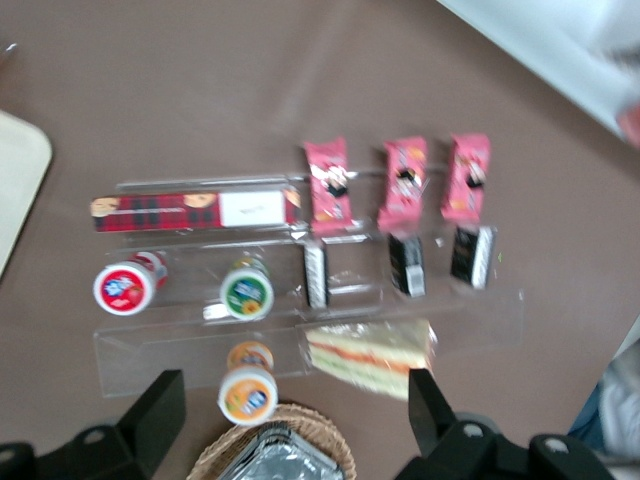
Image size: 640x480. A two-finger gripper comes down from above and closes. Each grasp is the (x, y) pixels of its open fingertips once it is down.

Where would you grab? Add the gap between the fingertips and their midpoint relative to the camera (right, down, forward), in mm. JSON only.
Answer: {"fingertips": [[107, 255], [155, 309]], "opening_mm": 78, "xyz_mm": [-214, 47, 426]}

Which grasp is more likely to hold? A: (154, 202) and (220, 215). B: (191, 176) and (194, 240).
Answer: B

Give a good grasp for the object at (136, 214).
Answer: [[200, 182], [204, 234]]

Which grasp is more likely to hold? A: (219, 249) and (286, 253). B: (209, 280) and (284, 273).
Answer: B

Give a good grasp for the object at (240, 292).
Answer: [[215, 284], [281, 291]]

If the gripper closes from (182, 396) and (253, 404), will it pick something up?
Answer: No

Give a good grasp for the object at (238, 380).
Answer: [[211, 384], [285, 384]]

